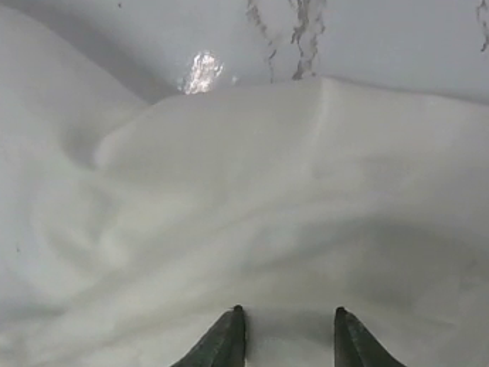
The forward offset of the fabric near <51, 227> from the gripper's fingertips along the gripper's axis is 1.8 in.
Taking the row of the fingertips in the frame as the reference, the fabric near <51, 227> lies above it.
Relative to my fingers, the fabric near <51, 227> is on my left.
